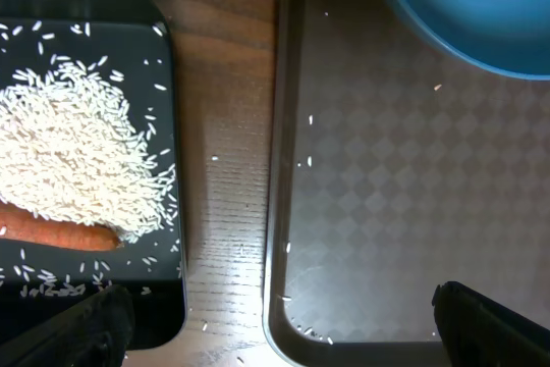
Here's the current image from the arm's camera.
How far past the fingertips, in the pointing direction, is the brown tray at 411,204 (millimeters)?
around 121 millimeters
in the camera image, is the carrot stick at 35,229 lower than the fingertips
no
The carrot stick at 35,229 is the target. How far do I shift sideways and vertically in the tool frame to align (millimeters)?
137 millimeters left, then 32 millimeters down
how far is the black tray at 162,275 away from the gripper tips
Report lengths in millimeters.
around 145 millimeters
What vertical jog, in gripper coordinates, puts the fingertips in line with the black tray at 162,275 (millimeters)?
76 millimeters down
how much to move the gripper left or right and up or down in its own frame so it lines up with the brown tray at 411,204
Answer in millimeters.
87 millimeters right, then 36 millimeters down
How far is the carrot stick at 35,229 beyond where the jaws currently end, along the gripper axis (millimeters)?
around 82 millimeters
